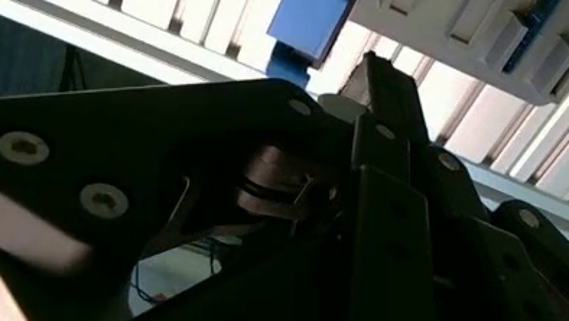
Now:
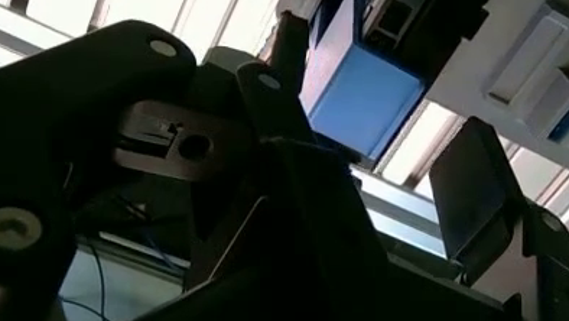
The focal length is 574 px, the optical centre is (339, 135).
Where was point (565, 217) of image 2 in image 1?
[531, 148]
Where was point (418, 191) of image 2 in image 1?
hidden
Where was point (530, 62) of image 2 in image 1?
[484, 6]
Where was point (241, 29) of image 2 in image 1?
out of view
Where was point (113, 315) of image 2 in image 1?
[147, 287]
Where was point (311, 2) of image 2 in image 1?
out of view
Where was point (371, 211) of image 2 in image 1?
hidden
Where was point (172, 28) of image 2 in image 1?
out of view
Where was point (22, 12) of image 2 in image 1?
out of view
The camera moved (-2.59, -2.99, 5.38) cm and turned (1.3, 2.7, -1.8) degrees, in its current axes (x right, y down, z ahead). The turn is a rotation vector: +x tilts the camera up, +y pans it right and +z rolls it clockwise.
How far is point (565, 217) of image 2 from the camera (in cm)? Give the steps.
In image 1: (531, 148)
Lens distortion: small
With the camera's turn undone = (531, 148) rotated by (-1.3, -2.7, 1.8) degrees = (501, 166)
Disparity in x = 501 - 565 = -64 px
Pixels from centre = 501 - 339 = 162 px
Depth = (focal length * move right - pixels from centre * move ahead) / disparity = (574 * (-2.59) - 162 * 5.38) / (-64) = (-1486.66 - 871.56) / (-64) = -2358.22 / (-64) = 36.8 cm
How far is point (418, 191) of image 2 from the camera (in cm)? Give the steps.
In image 1: hidden, so can't triangulate
Estimated depth ~ 35.5 cm
